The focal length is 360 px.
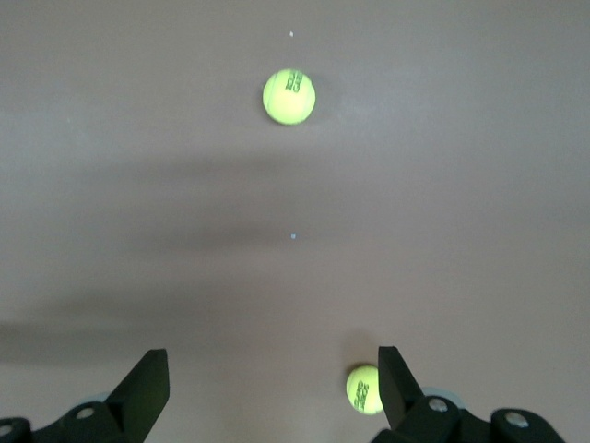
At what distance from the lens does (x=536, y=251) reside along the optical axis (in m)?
0.549

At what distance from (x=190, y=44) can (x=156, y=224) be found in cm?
26.3

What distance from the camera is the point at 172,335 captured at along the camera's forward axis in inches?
23.22

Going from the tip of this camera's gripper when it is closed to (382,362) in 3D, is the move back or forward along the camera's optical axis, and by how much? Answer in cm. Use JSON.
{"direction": "back", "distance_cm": 2.1}

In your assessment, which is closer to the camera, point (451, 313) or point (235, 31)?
point (235, 31)

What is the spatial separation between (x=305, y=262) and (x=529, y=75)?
41.4cm

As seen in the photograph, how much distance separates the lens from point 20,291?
573 millimetres

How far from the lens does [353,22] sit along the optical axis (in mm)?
477

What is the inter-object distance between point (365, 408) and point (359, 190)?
337 millimetres

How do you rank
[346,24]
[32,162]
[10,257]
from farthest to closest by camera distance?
[10,257] > [32,162] > [346,24]

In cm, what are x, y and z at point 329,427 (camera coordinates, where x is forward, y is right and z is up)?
(63.0, 5.8, -36.4)

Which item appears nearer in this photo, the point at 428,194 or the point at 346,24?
the point at 346,24

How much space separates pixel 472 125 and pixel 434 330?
1.072ft

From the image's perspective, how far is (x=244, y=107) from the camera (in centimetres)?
50.4

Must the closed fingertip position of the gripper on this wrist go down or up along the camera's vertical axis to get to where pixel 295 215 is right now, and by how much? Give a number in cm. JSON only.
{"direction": "up", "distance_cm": 7.1}

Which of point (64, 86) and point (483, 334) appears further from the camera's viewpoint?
point (483, 334)

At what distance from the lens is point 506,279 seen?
0.560m

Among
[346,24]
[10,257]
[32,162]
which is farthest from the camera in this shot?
[10,257]

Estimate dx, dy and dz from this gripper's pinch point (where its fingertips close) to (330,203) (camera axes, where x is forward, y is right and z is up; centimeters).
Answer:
(37.1, 6.1, 8.9)

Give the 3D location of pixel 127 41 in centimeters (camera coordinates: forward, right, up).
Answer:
(48.5, -23.3, 24.8)

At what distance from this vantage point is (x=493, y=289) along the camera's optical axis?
1.853 ft

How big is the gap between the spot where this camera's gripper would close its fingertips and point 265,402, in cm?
52.3

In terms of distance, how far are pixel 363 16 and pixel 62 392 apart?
2.544ft

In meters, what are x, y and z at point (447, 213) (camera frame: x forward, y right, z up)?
(0.537, 0.227, 0.014)

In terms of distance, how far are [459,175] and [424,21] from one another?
0.218 meters

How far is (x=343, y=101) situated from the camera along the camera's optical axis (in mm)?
501

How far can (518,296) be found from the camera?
1.862 ft
